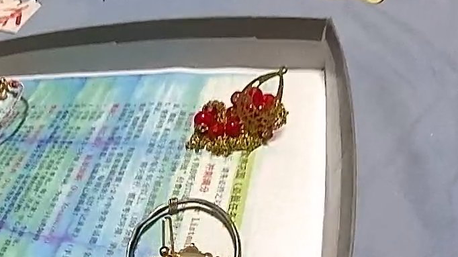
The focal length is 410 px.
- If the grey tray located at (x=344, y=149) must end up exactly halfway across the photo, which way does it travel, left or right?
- Left.
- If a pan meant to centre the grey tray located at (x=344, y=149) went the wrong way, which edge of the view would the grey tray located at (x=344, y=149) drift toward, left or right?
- Right.
